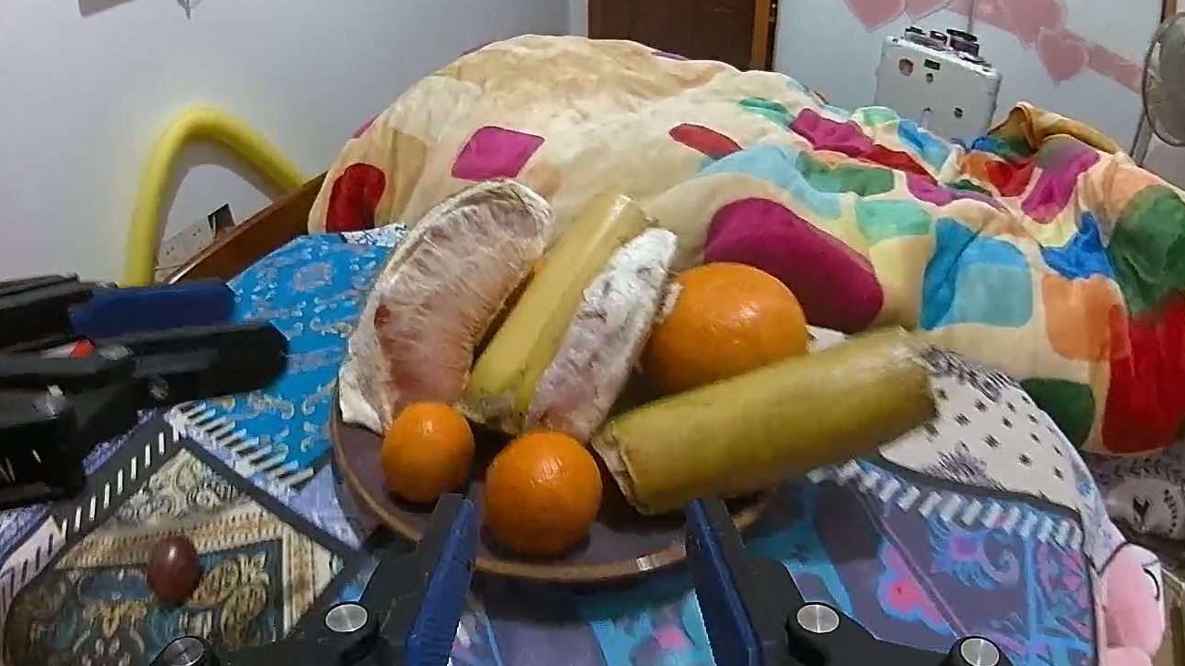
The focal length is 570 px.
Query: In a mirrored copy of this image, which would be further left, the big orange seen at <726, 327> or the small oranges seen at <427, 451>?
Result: the big orange
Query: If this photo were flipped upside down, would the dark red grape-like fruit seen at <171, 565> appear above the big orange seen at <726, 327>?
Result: yes
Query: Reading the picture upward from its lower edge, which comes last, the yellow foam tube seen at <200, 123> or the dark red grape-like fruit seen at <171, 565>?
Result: the yellow foam tube
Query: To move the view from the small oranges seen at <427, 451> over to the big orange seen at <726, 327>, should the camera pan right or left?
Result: right
